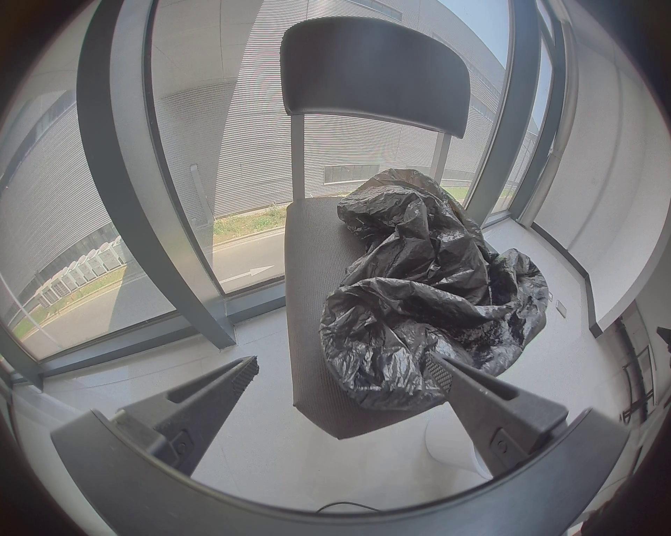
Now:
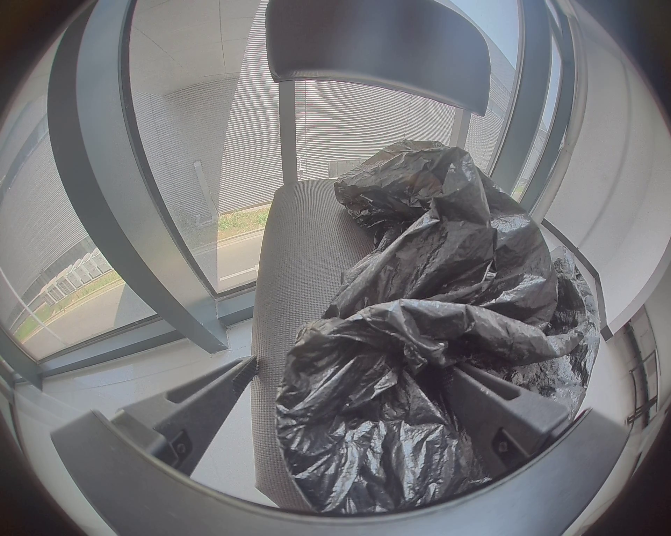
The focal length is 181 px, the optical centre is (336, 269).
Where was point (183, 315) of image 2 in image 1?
[200, 311]
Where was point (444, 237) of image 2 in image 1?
[403, 247]
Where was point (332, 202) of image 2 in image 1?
[335, 219]
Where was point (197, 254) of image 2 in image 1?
[210, 257]
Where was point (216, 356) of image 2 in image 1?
[225, 352]
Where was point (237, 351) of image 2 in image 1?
[244, 347]
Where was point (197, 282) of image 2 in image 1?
[209, 282]
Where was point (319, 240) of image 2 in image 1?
[328, 247]
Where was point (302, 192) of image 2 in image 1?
[310, 208]
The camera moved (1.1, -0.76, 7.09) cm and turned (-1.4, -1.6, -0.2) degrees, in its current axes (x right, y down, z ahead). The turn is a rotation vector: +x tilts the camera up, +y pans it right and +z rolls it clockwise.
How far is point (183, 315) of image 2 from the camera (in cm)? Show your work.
Match in image 1: (200, 311)
Lens distortion: too large to triangulate
Depth ≈ 31.4 cm
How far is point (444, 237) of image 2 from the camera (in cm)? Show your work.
Match in image 1: (403, 247)
Lens distortion: too large to triangulate
Depth ≈ 8.3 cm
